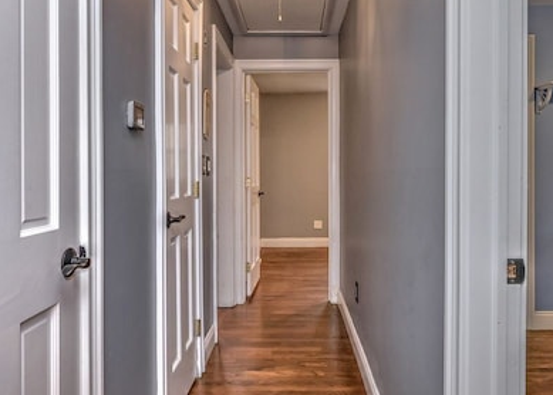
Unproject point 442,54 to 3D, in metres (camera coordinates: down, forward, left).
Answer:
(-0.37, 1.15, -0.43)

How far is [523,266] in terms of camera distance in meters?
0.98

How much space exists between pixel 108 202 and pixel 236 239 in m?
2.46

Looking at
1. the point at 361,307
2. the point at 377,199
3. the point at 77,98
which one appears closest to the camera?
the point at 77,98

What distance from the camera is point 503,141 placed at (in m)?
0.97

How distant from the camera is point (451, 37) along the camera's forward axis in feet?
3.37

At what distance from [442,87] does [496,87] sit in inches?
7.9

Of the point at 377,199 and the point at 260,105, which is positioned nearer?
the point at 377,199

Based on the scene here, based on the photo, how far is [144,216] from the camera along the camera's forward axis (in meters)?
1.83

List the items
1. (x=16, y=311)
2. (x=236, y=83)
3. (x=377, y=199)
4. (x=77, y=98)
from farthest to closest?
1. (x=236, y=83)
2. (x=377, y=199)
3. (x=77, y=98)
4. (x=16, y=311)

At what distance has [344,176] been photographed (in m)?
3.51

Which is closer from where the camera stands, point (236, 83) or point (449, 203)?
point (449, 203)

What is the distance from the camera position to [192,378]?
2587 millimetres

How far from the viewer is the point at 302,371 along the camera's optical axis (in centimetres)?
266

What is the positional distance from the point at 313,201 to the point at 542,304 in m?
4.13

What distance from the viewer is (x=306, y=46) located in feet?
12.6

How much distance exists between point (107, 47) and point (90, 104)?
0.76 feet

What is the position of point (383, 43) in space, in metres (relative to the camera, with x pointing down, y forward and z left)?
(-0.69, 2.01, -0.48)

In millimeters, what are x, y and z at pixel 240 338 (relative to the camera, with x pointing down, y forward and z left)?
(943, 3251, 220)

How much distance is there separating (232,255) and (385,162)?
7.36 ft

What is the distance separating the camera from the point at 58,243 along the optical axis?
1204 millimetres

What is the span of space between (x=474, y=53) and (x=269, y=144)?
6.07m
